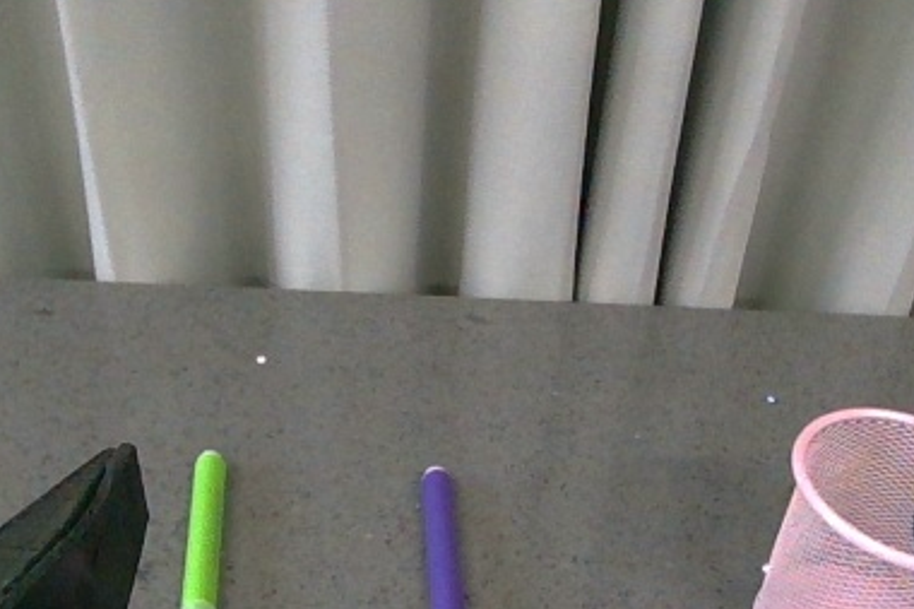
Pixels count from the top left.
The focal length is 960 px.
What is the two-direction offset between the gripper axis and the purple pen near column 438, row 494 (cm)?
left by 0.6 centimeters and down by 26.2 centimeters
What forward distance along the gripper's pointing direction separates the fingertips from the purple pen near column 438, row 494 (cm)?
around 28.7 centimeters
